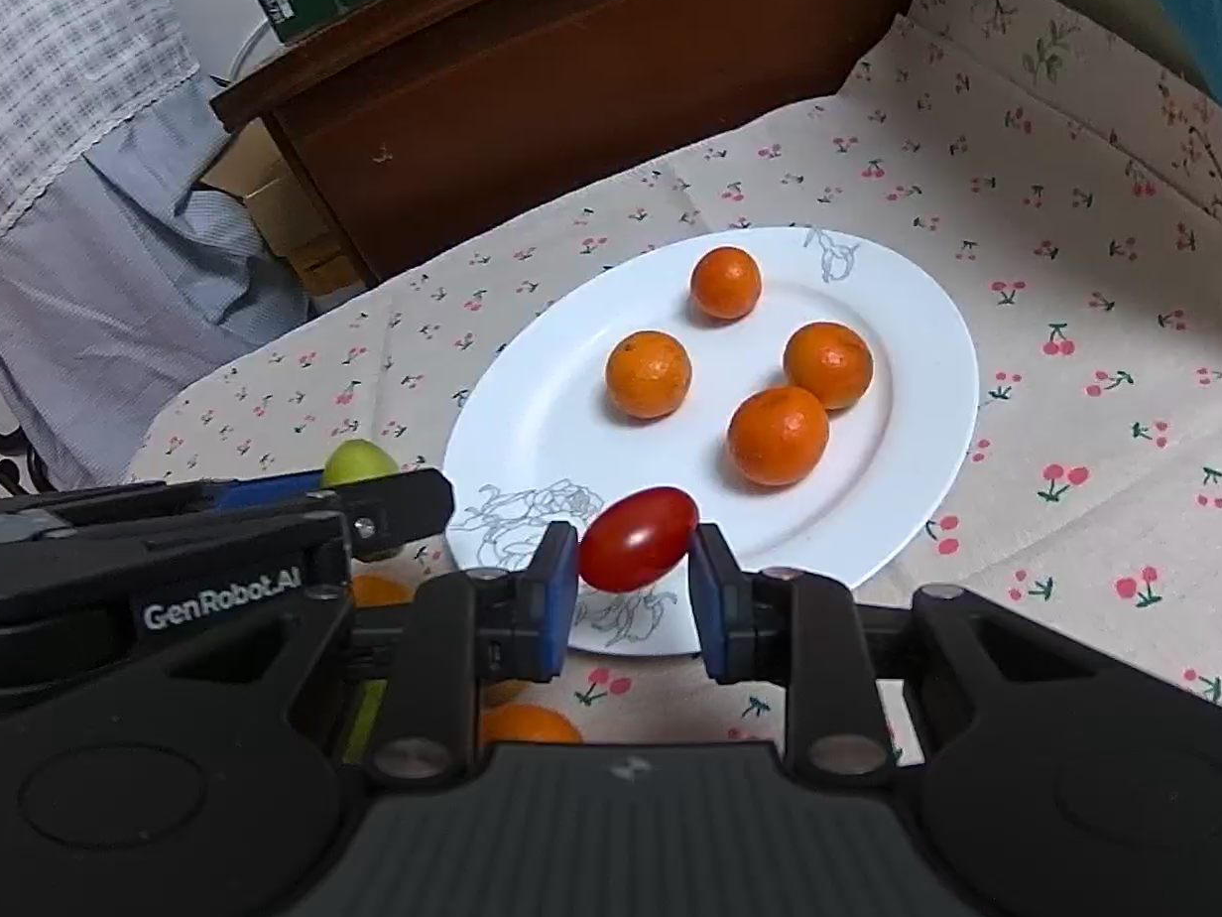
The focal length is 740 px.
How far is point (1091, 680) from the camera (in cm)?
6.0
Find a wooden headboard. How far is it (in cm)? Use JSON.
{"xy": [641, 19], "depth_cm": 41.1}
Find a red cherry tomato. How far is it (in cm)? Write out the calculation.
Pixel: (636, 539)
Edges: (591, 585), (684, 492)
Size in the image = √((684 - 591)² + (585 - 492)²) = 132 px
Real size ≈ 2.7 cm
Distance = focal length × real size / size in the image = 740 × 2.7 / 132 = 15.1 cm
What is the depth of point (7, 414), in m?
0.65
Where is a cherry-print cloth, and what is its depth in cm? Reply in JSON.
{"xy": [1197, 476], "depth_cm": 17.3}
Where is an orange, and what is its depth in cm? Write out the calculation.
Pixel: (779, 427)
Edges: (727, 436), (828, 436)
Size in the image = 828 - 727 = 101 px
Real size ≈ 3.2 cm
Distance = focal length × real size / size in the image = 740 × 3.2 / 101 = 23.4 cm
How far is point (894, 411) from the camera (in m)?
0.23
